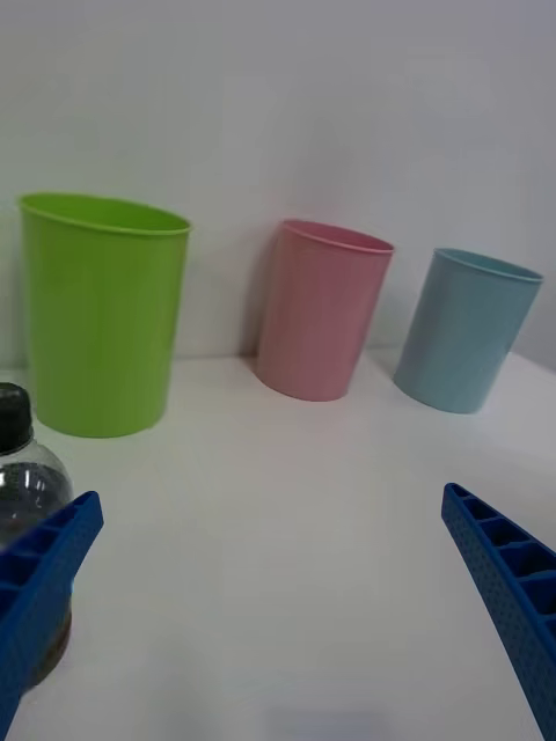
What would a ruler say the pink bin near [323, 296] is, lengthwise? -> About 262 millimetres
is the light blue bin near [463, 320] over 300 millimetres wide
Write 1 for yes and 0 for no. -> 0
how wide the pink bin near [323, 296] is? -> About 139 millimetres
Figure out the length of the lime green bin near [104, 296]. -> About 262 millimetres
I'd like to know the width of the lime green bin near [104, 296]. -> About 138 millimetres
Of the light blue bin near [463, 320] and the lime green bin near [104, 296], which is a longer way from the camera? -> The light blue bin
